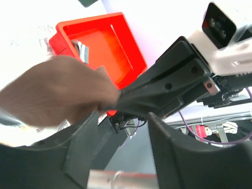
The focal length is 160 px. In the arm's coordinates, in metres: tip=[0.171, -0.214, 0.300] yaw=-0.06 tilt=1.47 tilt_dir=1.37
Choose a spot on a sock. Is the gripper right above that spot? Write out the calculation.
Sock: at (55, 94)
Where the gripper would land: (2, 147)
Error right in the picture ≈ -0.044 m, after correcting for the viewing angle (in raw pixels, the point is right of the landing spot)
Error up in the picture ≈ 0.017 m
Picture right, in the arm's axes = (cos(yaw), sin(yaw)) = (cos(-0.06), sin(-0.06)) = (0.998, -0.060)
Picture up, in the arm's axes = (-sin(yaw), cos(yaw)) = (0.060, 0.998)
Move = error right × picture right + error up × picture up = -0.044 × (0.998, -0.060) + 0.017 × (0.060, 0.998) = (-0.043, 0.020) m
New position = tip + move = (0.171, -0.214) + (-0.043, 0.020) = (0.128, -0.194) m
Distance to move = √((-0.043)² + 0.020²) = 0.047 m
Lined up (within 0.02 m)? 0.047 ≥ 0.02, so no
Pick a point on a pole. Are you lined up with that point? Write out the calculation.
Pole: at (118, 179)
Where the gripper would land: (2, 147)
Error right in the picture ≈ 0.017 m
Error up in the picture ≈ -0.055 m
Picture right, in the arm's axes = (cos(yaw), sin(yaw)) = (cos(-0.06), sin(-0.06)) = (0.998, -0.060)
Picture up, in the arm's axes = (-sin(yaw), cos(yaw)) = (0.060, 0.998)
Move = error right × picture right + error up × picture up = 0.017 × (0.998, -0.060) + (-0.055) × (0.060, 0.998) = (0.014, -0.056) m
New position = tip + move = (0.171, -0.214) + (0.014, -0.056) = (0.185, -0.270) m
Distance to move = √(0.014² + (-0.056)²) = 0.058 m
Lined up (within 0.02 m)? 0.058 ≥ 0.02, so no
